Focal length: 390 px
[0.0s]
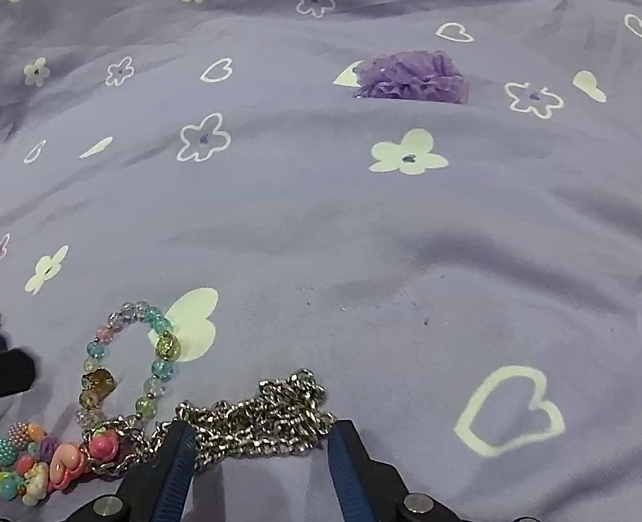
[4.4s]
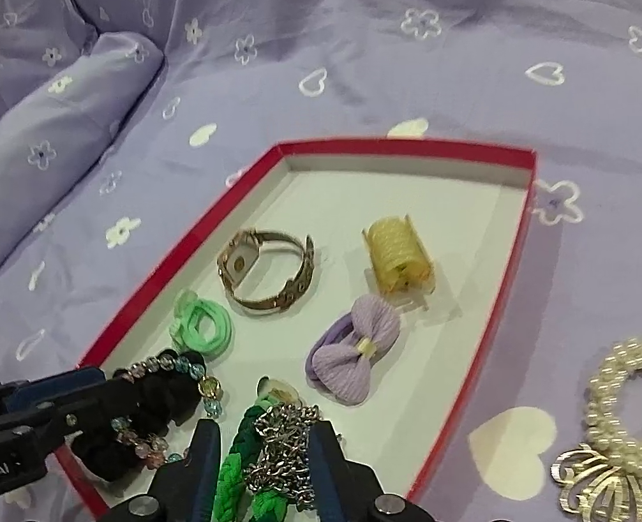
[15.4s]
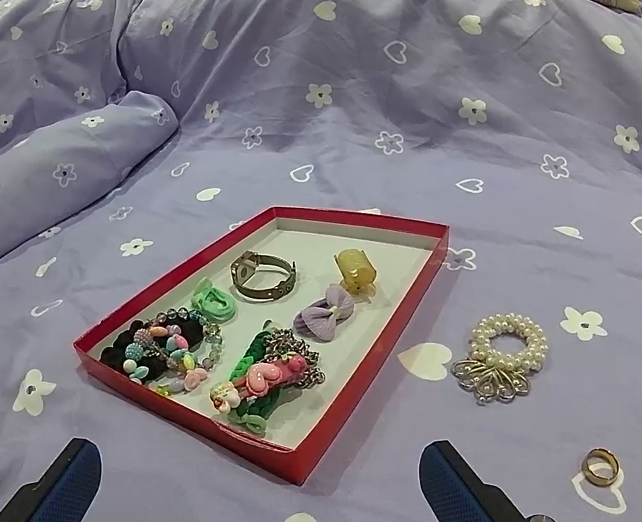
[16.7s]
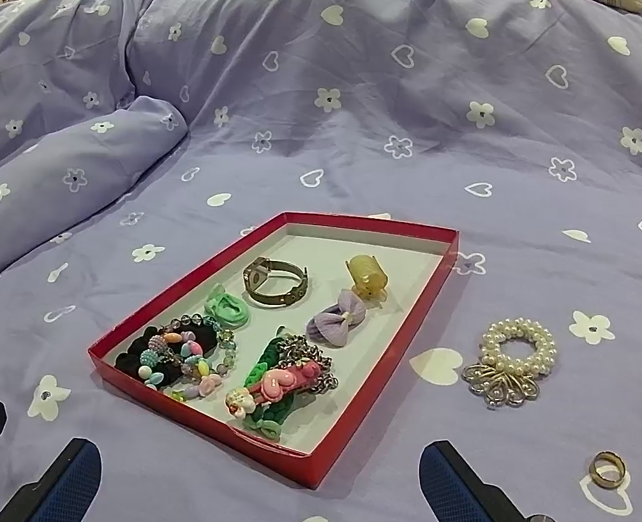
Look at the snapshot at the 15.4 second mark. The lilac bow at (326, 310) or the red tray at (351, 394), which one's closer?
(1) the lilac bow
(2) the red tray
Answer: (2)
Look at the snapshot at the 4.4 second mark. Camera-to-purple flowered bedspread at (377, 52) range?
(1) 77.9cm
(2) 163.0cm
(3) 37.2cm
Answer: (3)
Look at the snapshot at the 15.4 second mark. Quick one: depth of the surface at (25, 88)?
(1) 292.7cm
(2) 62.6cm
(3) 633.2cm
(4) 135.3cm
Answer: (2)
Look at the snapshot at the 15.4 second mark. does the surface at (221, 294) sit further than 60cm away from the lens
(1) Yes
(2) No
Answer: (2)
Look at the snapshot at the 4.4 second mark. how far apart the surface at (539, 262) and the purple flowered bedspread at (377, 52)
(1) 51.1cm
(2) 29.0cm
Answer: (2)
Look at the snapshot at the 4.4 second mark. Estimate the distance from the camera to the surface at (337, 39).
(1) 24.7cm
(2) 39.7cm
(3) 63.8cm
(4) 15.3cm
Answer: (2)
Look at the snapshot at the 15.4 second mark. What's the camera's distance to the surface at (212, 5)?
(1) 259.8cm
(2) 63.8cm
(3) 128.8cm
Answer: (2)
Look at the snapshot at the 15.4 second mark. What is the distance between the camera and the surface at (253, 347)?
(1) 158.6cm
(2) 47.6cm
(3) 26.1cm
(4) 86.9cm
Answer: (3)
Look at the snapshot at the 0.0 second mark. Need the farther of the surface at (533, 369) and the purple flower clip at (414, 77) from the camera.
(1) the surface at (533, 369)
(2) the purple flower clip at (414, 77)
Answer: (2)
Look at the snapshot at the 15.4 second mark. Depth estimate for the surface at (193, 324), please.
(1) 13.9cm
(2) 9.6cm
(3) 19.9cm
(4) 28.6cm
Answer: (4)
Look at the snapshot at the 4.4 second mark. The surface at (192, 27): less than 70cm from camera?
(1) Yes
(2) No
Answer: (1)
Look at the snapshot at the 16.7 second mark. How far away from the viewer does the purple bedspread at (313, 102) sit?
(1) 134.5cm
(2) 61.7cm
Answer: (2)
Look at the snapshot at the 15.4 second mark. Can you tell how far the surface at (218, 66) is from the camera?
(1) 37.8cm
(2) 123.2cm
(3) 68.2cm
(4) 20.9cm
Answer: (3)
